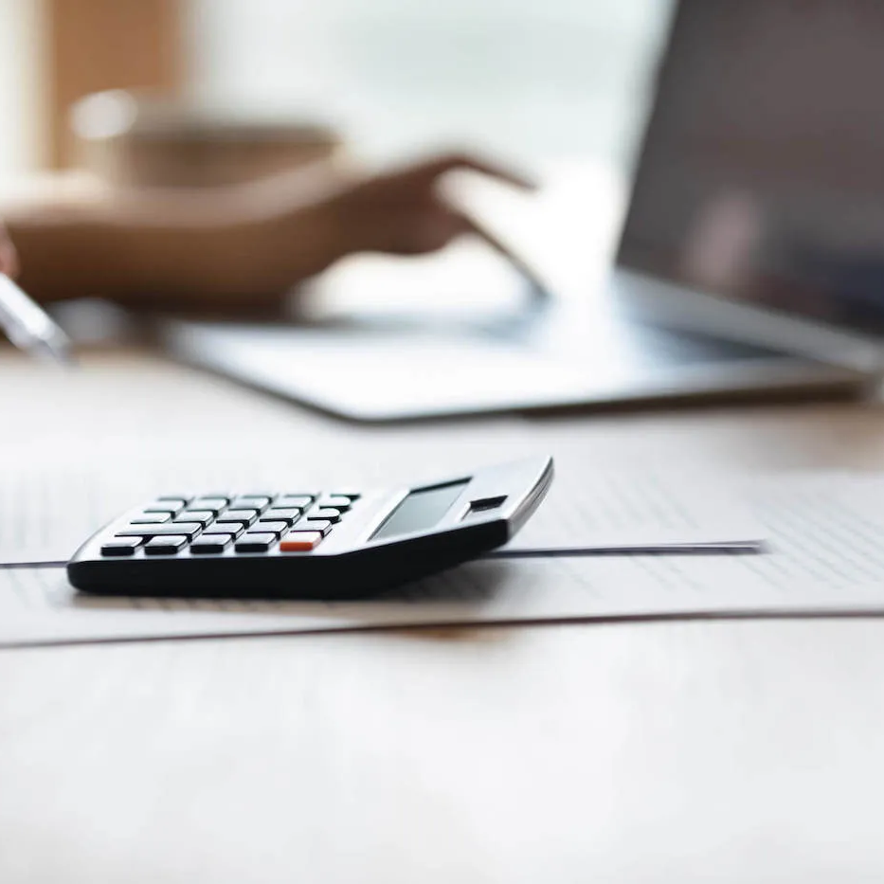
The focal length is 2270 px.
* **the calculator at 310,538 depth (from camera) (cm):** 56.2
